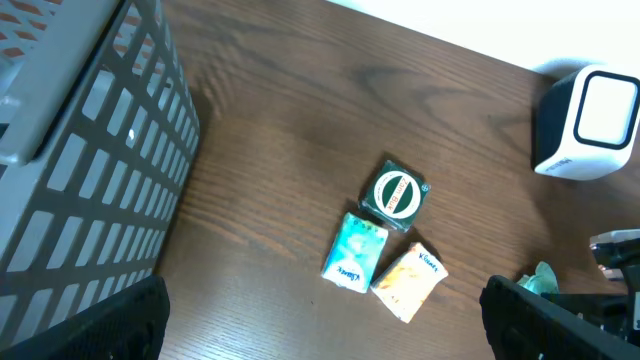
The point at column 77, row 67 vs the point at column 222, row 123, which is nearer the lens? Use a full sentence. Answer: The nearer to the camera, of the point at column 77, row 67 and the point at column 222, row 123, is the point at column 77, row 67.
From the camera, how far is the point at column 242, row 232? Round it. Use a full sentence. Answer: The camera sees the point at column 242, row 232 at a depth of 38 cm.
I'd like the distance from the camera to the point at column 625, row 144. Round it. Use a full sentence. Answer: Seen from the camera, the point at column 625, row 144 lies at a depth of 37 cm.
